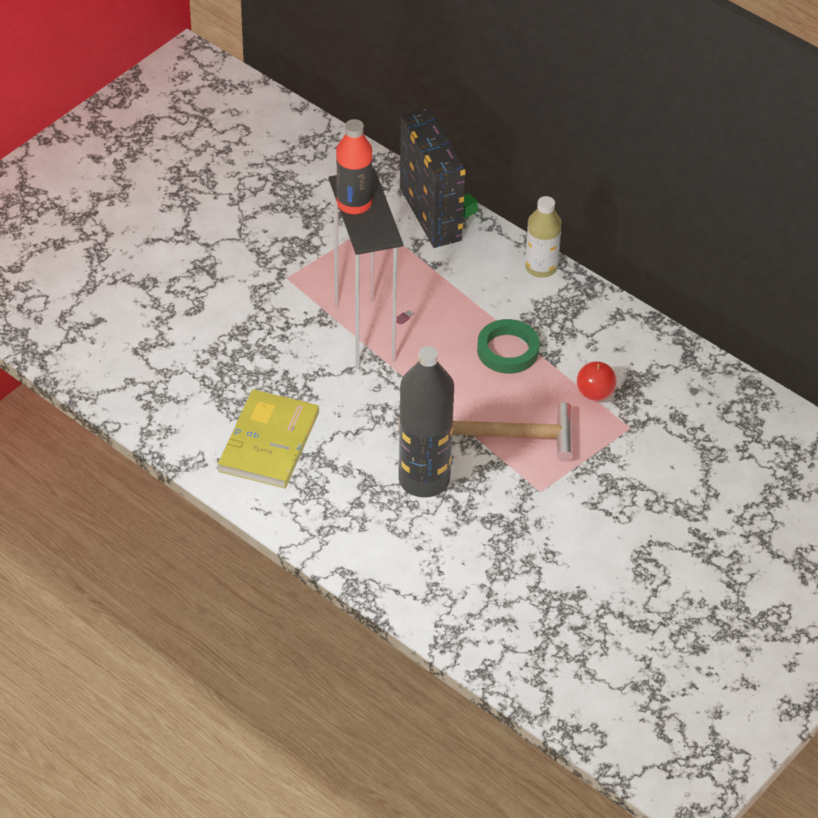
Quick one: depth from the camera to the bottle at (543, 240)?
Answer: 14.7 ft
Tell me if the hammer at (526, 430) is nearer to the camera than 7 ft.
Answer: nope
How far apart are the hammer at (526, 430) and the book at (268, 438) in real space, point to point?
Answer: 1.4 ft
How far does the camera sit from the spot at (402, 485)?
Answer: 13.8 ft
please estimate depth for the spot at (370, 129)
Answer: 16.6 ft
